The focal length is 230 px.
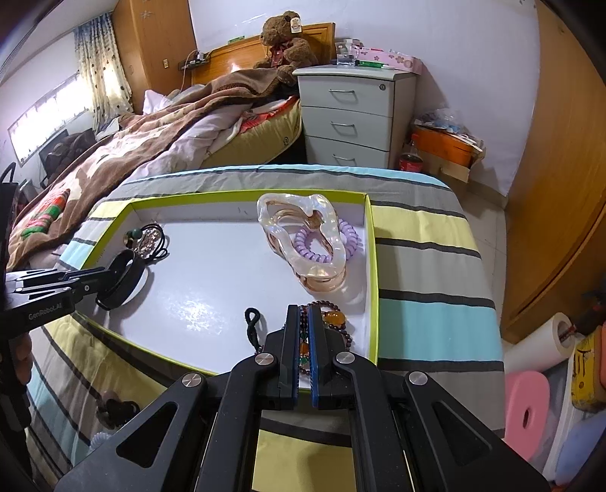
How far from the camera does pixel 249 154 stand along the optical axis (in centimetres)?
78.7

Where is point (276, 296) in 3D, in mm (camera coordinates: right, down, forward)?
(-18, 30, 164)

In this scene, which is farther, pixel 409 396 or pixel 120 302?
pixel 120 302

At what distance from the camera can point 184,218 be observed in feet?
0.76

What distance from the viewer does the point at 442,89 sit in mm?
746

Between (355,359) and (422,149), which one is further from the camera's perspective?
(422,149)

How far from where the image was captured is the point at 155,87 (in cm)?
130.5

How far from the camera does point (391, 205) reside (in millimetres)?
217

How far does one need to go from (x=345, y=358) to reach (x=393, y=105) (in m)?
0.83

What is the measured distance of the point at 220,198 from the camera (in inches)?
8.24

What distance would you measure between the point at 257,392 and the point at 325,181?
23.0cm

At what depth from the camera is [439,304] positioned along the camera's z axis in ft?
0.47

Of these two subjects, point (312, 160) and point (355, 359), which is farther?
point (312, 160)

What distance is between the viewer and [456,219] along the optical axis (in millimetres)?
197

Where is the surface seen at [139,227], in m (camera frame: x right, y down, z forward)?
(-0.202, -0.034, 0.240)

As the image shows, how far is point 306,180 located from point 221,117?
25.65 inches

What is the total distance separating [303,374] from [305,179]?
0.21 metres
